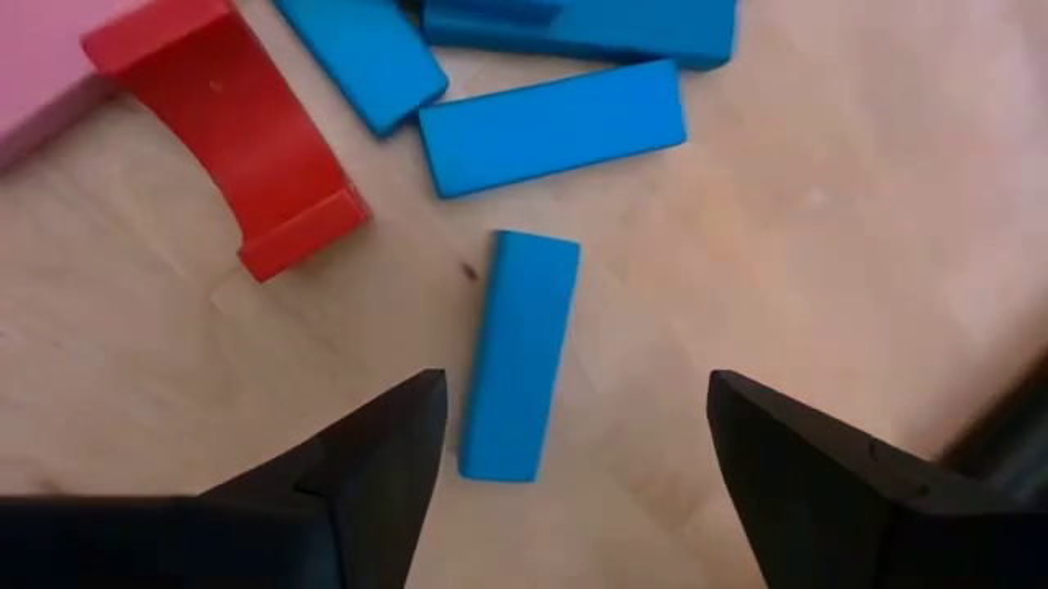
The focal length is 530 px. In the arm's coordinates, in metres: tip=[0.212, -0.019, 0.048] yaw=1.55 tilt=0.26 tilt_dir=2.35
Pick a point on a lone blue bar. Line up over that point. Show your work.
Lone blue bar: at (518, 354)
Going straight down, the gripper lands at: (533, 332)
Error right in the image: about -0.005 m
Error up in the image: about -0.006 m
Image right, in the arm's axes = (cos(yaw), sin(yaw)) = (cos(1.55), sin(1.55)) = (0.021, 1.000)
Image up, in the arm's axes = (-sin(yaw), cos(yaw)) = (-1.000, 0.021)
Move = error right * image right + error up * image up = -0.005 * (0.021, 1.000) + (-0.006) * (-1.000, 0.021) = (0.006, -0.005) m
Goal = tip + move = (0.212, -0.019) + (0.006, -0.005) = (0.218, -0.024) m
Distance to move = sqrt(0.006^2 + (-0.005)^2) = 0.008 m
Lined up to begin with (within 0.02 m)? 0.008 < 0.02, so yes
